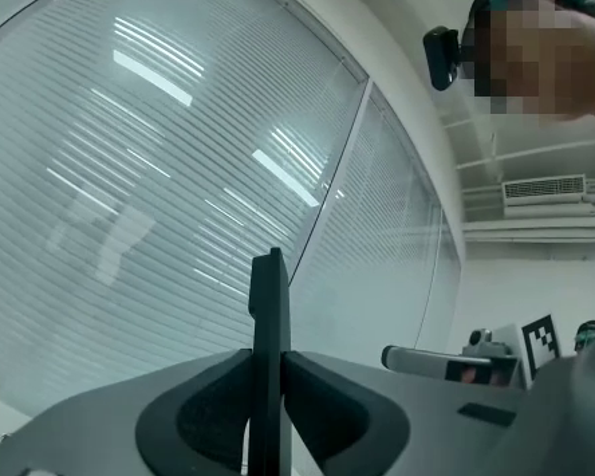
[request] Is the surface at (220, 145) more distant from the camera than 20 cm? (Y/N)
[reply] Y.
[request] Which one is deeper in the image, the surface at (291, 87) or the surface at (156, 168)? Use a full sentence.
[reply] Of the surface at (156, 168) and the surface at (291, 87), the more distant from the viewpoint is the surface at (291, 87).
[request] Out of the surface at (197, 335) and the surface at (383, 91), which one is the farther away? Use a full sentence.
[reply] Of the surface at (197, 335) and the surface at (383, 91), the one with the larger depth is the surface at (383, 91).
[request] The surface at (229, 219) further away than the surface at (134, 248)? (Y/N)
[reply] Y.
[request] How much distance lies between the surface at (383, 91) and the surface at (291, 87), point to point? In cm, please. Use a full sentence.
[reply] distance from the surface at (383, 91) to the surface at (291, 87) is roughly 67.8 cm
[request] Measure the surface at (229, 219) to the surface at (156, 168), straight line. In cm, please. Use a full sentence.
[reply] In the real scene, the surface at (229, 219) and the surface at (156, 168) are separated by 19.2 cm, point to point.
